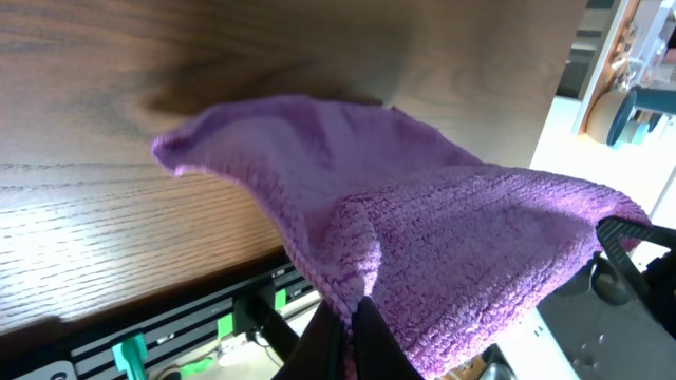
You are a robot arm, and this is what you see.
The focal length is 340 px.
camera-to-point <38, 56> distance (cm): 19.2
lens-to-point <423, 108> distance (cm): 46.4
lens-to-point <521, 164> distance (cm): 83.2
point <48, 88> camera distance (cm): 20.0
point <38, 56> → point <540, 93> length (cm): 82.6
